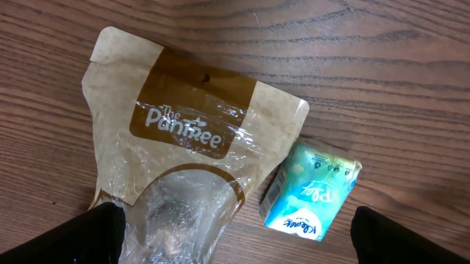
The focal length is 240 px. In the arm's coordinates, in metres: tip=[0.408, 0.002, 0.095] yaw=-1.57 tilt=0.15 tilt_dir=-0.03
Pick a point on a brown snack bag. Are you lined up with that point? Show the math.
Brown snack bag: pixel (196, 125)
Going straight down, the gripper lands at: (233, 145)
Error right in the picture ≈ -0.026 m
Error up in the picture ≈ 0.016 m
Picture right, in the arm's axes = (cos(yaw), sin(yaw)) = (cos(-1.57), sin(-1.57)) = (0.001, -1.000)
Picture up, in the arm's axes = (-sin(yaw), cos(yaw)) = (1.000, 0.001)
Move = error right × picture right + error up × picture up = -0.026 × (0.001, -1.000) + 0.016 × (1.000, 0.001) = (0.016, 0.026) m
New position = tip + move = (0.408, 0.002) + (0.016, 0.026) = (0.424, 0.028) m
Distance to move = √(0.016² + 0.026²) = 0.031 m
Lined up (within 0.02 m)? 0.031 ≥ 0.02, so no
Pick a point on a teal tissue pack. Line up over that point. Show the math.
Teal tissue pack: pixel (313, 182)
Going straight down, the gripper lands at: (233, 145)
Error right in the picture ≈ 0.059 m
Error up in the picture ≈ -0.025 m
Picture right, in the arm's axes = (cos(yaw), sin(yaw)) = (cos(-1.57), sin(-1.57)) = (0.001, -1.000)
Picture up, in the arm's axes = (-sin(yaw), cos(yaw)) = (1.000, 0.001)
Move = error right × picture right + error up × picture up = 0.059 × (0.001, -1.000) + (-0.025) × (1.000, 0.001) = (-0.025, -0.059) m
New position = tip + move = (0.408, 0.002) + (-0.025, -0.059) = (0.383, -0.057) m
Distance to move = √((-0.025)² + (-0.059)²) = 0.064 m
Already lined up (within 0.02 m)? 0.064 ≥ 0.02, so no
